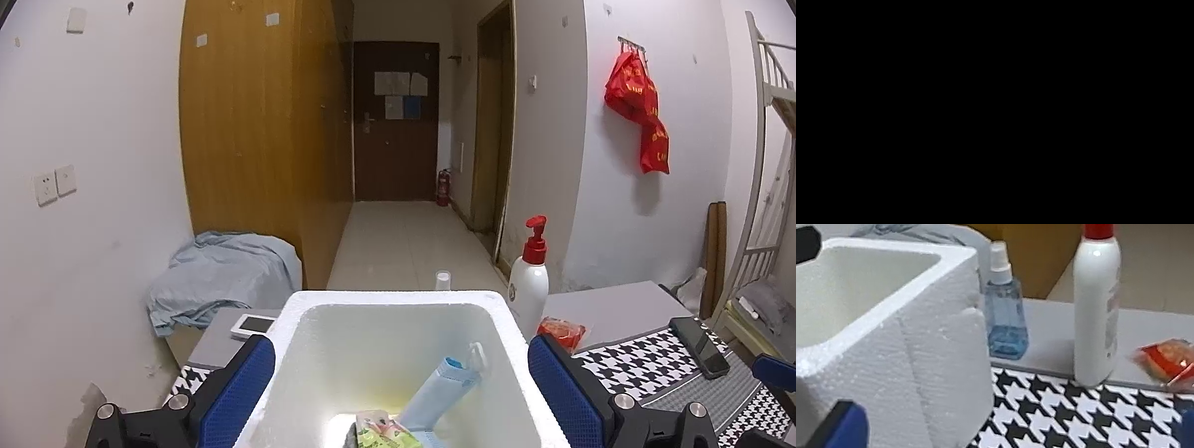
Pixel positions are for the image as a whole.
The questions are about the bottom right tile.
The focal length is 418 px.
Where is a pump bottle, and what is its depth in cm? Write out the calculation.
Location: (1094, 290)
Edge pixels: (1073, 282), (1120, 279)
Apparent size = sqrt((1120 - 1073)^2 + (282 - 279)^2) = 47 px
Physical size ≈ 4.3 cm
Depth = focal length * physical size / apparent size = 418 * 4.3 / 47 = 38.2 cm
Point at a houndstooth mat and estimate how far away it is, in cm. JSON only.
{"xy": [1158, 440], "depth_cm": 33.3}
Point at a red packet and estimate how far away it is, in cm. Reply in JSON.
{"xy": [1179, 362], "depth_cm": 39.3}
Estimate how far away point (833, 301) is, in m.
0.372
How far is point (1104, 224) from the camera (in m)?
0.356
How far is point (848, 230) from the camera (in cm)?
156.8
